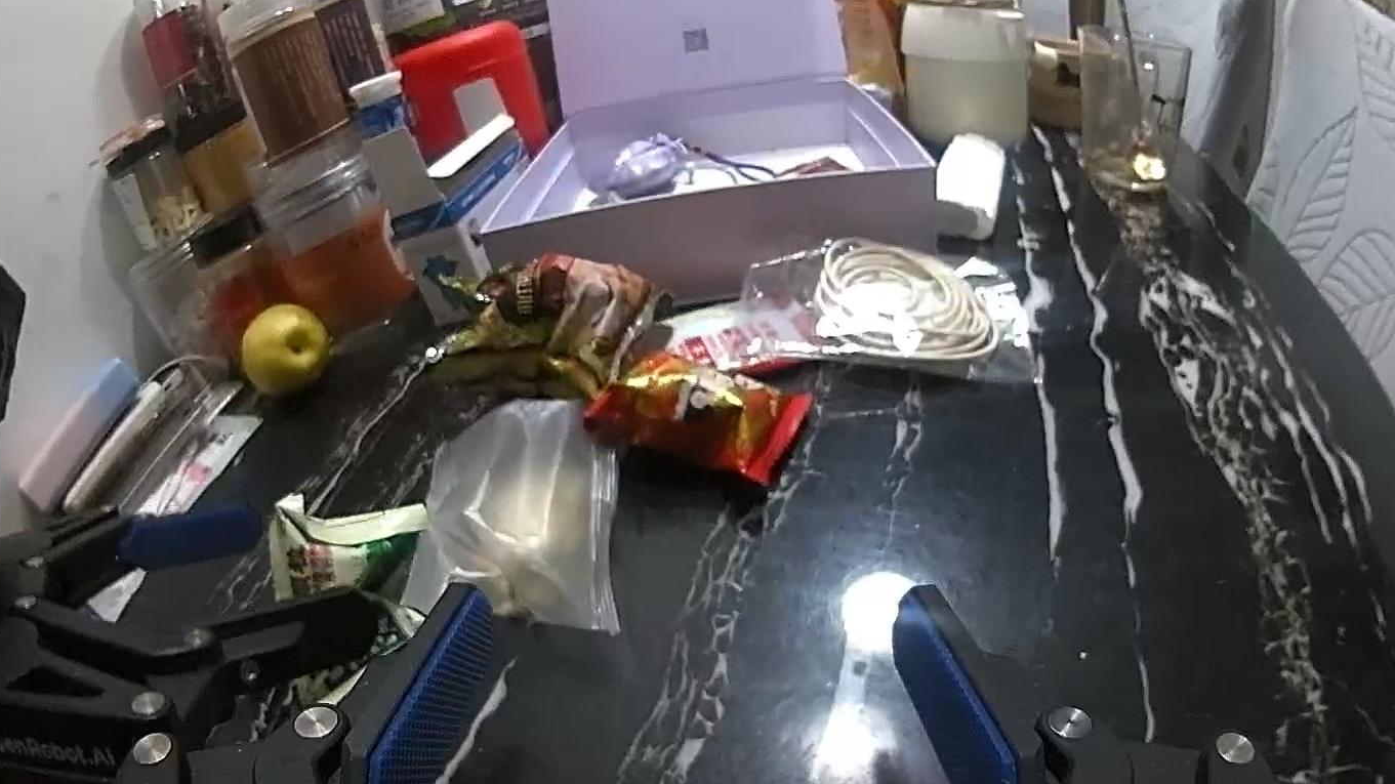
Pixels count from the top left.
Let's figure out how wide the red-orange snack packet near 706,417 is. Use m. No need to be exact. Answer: 0.03 m
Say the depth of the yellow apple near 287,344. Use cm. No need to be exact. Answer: 29 cm
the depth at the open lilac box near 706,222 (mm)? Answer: 279 mm
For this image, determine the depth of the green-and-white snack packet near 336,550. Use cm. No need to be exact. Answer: 16 cm
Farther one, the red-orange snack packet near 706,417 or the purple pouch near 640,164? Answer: the purple pouch
